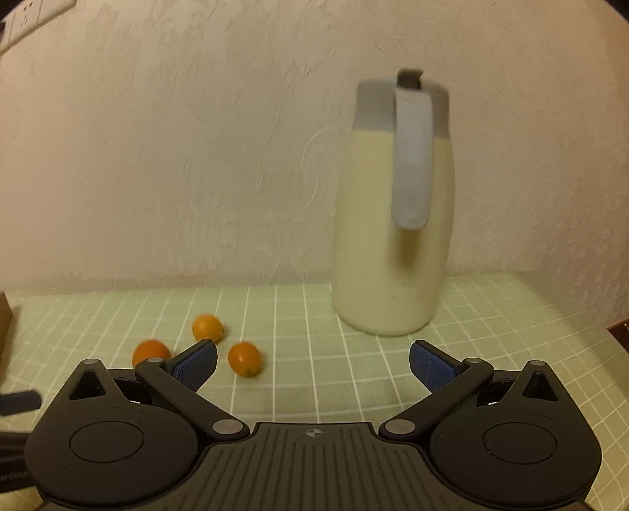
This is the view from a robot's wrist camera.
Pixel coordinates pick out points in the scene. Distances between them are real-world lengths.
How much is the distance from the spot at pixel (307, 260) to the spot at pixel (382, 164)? about 215 millimetres
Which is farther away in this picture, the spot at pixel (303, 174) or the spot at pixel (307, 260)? the spot at pixel (307, 260)
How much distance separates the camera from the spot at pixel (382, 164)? about 237 millimetres
